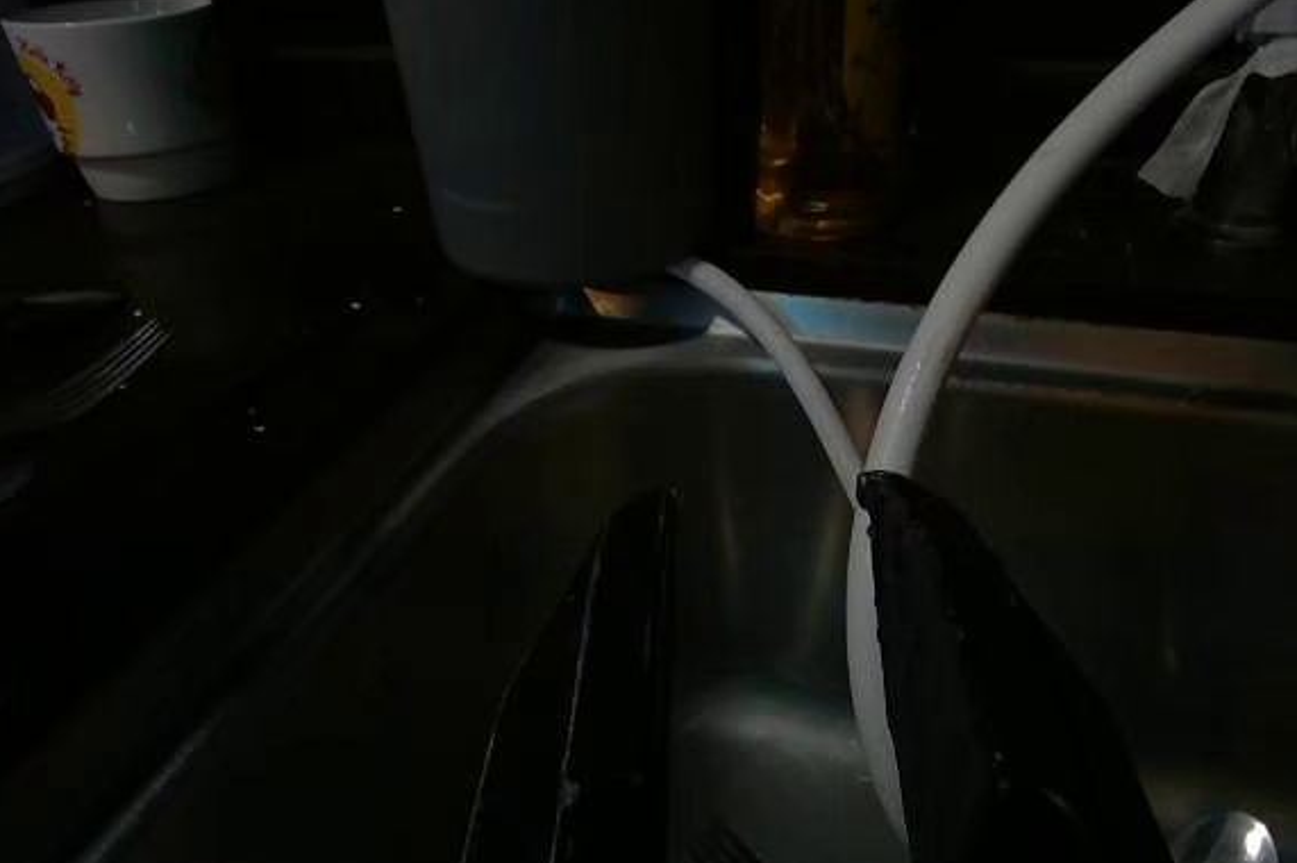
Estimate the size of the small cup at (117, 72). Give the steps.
True span ≈ 9.9 cm
Endpoints: (107, 0), (135, 198)
Span in pixels = √((135 − 107)² + (198 − 0)²) = 200 px
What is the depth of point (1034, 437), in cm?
31.6
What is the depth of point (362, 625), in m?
0.257
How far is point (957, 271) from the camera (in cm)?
20.7
